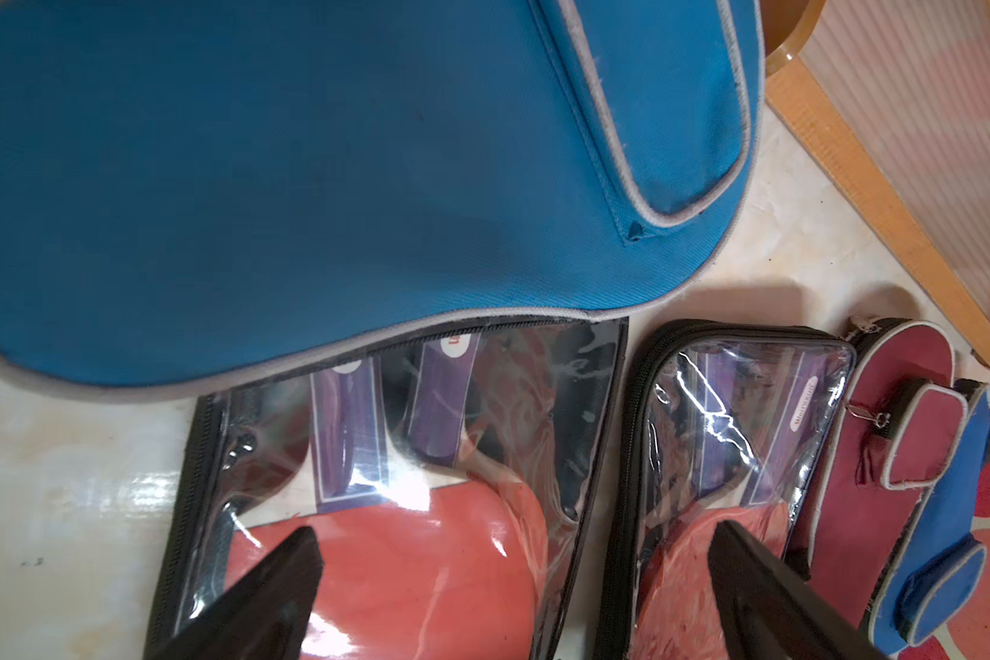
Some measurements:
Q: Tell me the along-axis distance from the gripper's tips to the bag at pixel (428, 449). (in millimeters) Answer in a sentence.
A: The remaining forward travel before the fingers are even with the bag at pixel (428, 449) is 61 mm.
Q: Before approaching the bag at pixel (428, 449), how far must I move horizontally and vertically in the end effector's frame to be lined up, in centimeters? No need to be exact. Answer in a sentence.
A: In the gripper's frame, pointing the fingers straight at the bag at pixel (428, 449) calls for a shift of 3 cm to the left and 3 cm down.
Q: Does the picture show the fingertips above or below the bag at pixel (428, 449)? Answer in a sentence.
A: In the picture, the fingertips are below the bag at pixel (428, 449).
